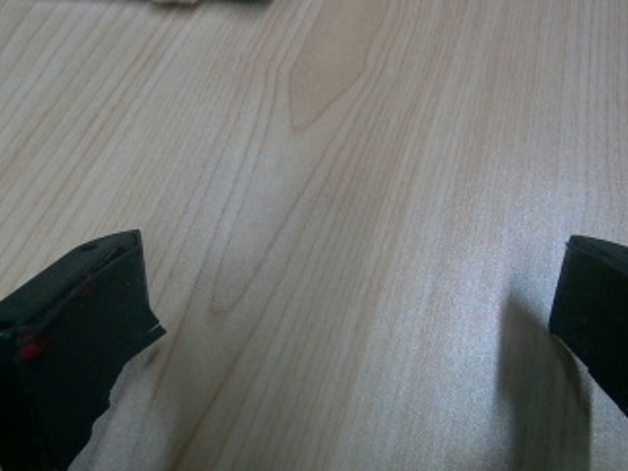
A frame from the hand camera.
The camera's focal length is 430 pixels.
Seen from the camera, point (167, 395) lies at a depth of 0.095 m.
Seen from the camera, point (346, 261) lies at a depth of 0.108 m.
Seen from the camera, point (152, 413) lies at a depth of 0.093 m.
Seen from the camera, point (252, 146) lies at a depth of 0.126 m.
